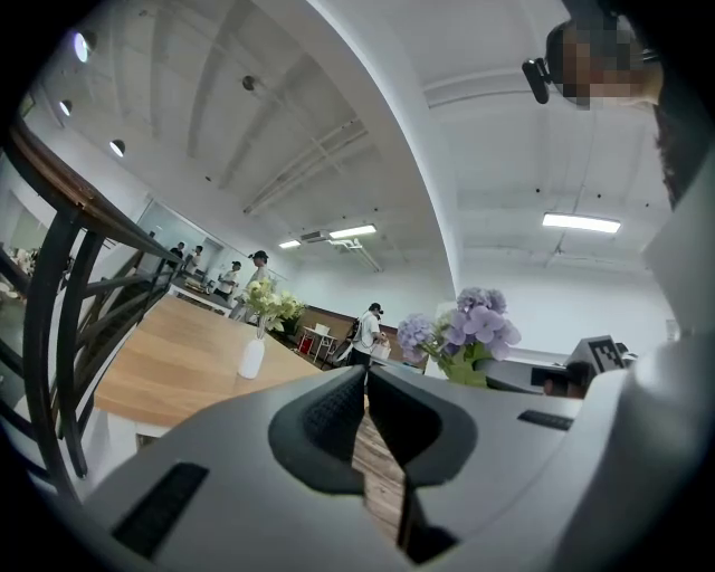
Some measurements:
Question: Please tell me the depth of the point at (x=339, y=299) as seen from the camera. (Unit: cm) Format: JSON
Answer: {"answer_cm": 479}

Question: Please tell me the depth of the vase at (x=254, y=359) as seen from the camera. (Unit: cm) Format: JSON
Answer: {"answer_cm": 42}

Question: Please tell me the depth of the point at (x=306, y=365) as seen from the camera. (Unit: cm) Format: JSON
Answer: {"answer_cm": 85}

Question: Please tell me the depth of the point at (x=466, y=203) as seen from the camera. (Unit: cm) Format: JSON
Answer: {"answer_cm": 229}

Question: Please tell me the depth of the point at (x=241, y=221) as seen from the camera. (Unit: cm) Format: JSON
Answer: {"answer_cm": 504}

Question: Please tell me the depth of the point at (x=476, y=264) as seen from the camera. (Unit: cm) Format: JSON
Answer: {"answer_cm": 308}

